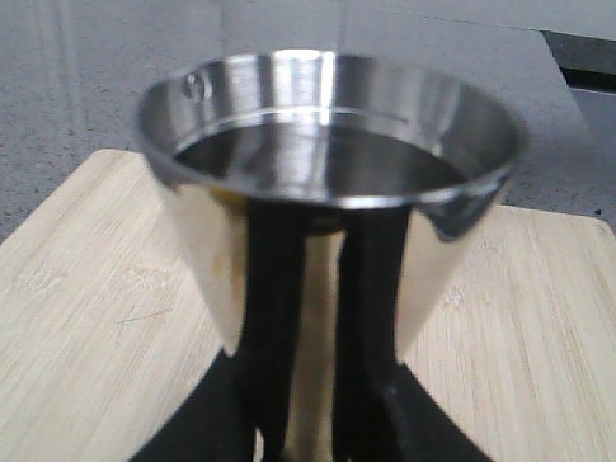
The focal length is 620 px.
Figure out the depth difference between the jigger at (x=327, y=165) and the closer spot at pixel (x=154, y=151)
Measure in millimetres. Answer: I'd say 34 millimeters.
Hey, which is nearer the camera, the spot at pixel (x=285, y=423) or the spot at pixel (x=42, y=159)? Answer: The spot at pixel (x=285, y=423), by the look of it.
How far away does the spot at pixel (x=450, y=340) sit from the point where this was shot? Measure in millimetres. Answer: The camera is 243 millimeters from the spot at pixel (x=450, y=340).
Would the spot at pixel (x=445, y=362) be more than 500 millimeters from the camera in this shot? Answer: No
